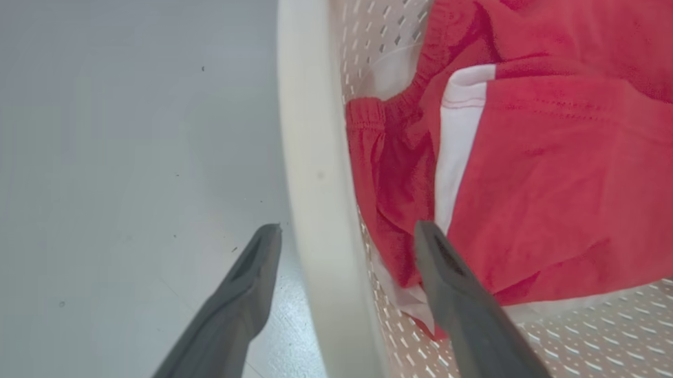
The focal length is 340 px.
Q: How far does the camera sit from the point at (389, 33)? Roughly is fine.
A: 7 inches
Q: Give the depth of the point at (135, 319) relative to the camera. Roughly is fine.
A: 9 inches
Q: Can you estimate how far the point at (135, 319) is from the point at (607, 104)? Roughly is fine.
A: 12 inches
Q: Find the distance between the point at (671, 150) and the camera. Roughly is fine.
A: 6 inches
